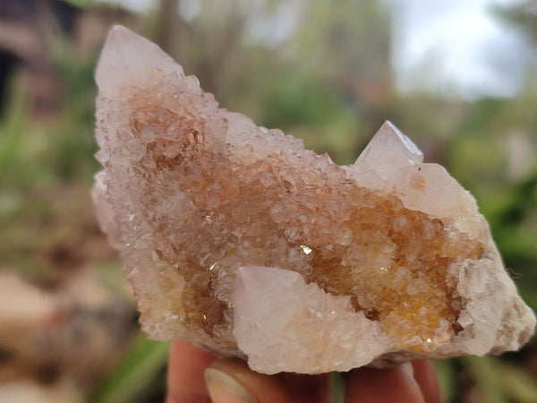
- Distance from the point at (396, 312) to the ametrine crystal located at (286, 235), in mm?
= 23
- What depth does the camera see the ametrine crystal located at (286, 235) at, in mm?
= 116
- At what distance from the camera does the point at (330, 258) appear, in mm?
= 117
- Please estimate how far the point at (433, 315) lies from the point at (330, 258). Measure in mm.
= 20
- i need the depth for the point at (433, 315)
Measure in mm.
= 115
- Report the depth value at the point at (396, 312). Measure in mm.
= 116
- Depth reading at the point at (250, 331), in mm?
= 108
